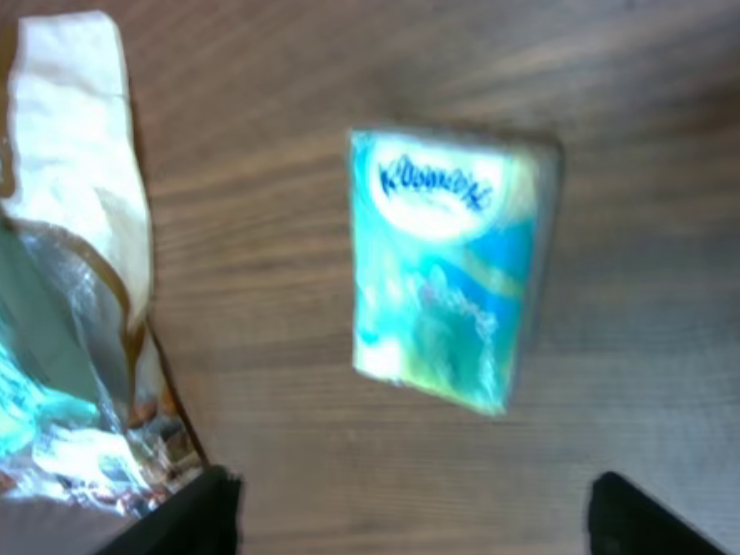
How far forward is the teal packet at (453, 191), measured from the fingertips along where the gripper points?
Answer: roughly 5.9 cm
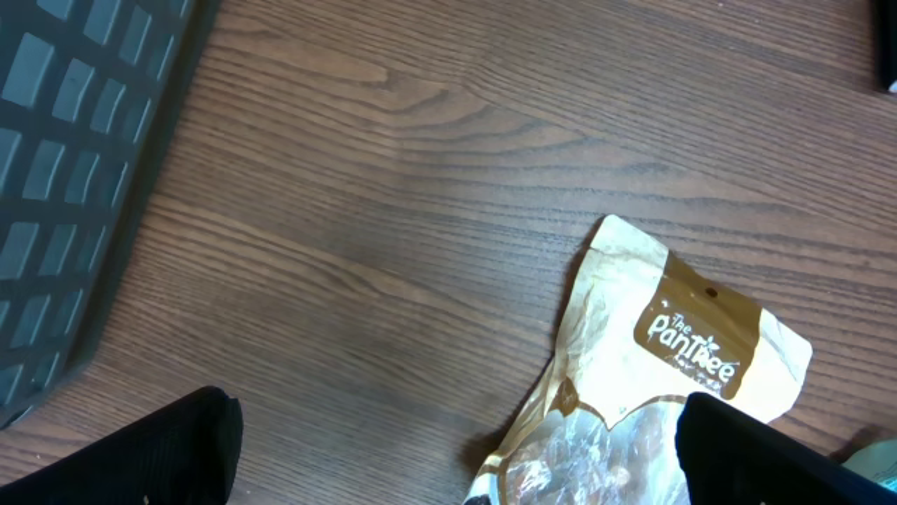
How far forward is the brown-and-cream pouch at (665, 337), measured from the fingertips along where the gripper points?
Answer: roughly 14.2 cm
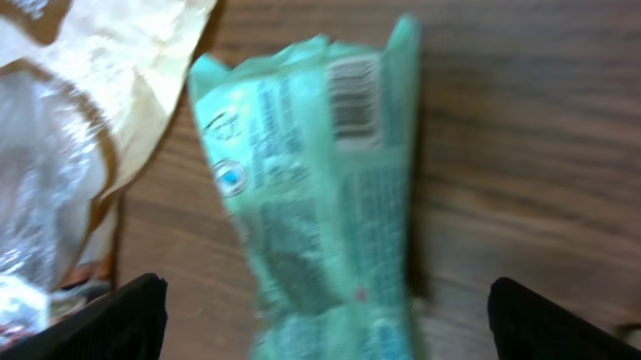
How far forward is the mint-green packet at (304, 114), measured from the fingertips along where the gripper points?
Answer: roughly 3.1 cm
